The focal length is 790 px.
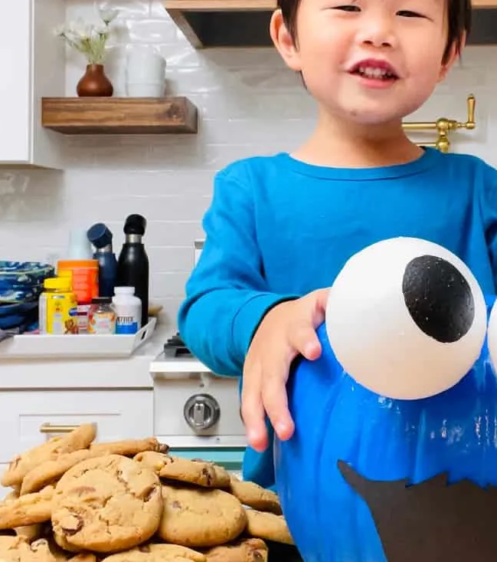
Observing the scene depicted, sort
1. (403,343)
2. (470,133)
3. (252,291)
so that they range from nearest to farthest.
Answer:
(403,343), (252,291), (470,133)

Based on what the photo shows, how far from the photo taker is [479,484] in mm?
391

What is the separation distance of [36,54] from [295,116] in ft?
2.57

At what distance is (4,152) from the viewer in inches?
87.2

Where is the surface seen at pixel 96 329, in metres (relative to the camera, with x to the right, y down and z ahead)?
(-0.39, 0.12, 2.05)

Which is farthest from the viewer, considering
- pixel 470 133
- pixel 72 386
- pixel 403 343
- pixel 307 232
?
pixel 470 133

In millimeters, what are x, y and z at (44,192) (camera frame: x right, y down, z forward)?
(-648, -283, 2552)

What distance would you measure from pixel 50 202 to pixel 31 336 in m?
0.69

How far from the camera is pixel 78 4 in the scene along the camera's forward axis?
252 cm

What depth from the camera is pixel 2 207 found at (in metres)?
2.56

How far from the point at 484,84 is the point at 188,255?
1.08 meters

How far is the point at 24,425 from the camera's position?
2.02 m

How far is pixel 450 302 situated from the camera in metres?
0.35

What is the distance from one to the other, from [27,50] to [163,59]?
1.31ft

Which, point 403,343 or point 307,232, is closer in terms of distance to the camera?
point 403,343

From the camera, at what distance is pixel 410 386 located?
0.37 m

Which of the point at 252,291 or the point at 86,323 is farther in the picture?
the point at 86,323

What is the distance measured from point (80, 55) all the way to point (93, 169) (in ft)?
1.18

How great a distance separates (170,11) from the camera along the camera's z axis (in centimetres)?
201

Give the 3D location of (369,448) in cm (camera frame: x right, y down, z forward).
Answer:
(6, 9, 42)

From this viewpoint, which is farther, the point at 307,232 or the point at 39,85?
the point at 39,85

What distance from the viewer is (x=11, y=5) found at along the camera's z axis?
218cm

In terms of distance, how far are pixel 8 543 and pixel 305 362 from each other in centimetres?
22
